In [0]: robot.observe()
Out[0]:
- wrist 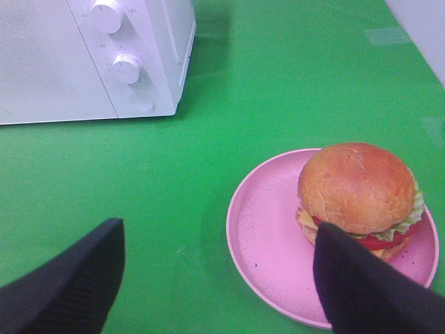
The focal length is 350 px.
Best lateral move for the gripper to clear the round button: right.
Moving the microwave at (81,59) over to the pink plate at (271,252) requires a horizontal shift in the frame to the right.
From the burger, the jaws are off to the left as seen in the photo.
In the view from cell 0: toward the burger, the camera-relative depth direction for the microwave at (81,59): closer
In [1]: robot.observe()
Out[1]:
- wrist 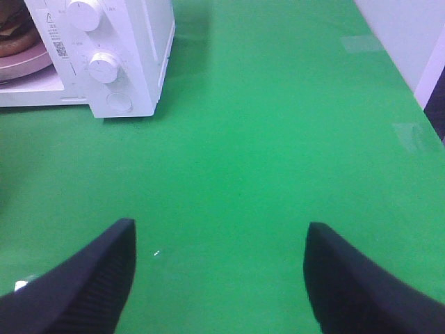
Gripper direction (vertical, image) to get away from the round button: down.
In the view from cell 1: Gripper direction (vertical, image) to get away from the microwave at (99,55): down.
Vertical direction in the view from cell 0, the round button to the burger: down.
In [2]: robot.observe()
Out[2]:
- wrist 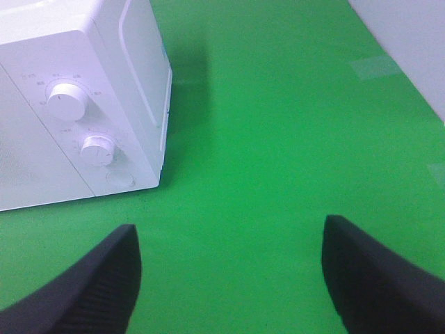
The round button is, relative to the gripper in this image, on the left.
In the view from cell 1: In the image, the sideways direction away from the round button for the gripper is right.
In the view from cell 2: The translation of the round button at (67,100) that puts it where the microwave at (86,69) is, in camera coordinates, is 2.1 centimeters to the right, 2.8 centimeters up and 0.8 centimeters back.
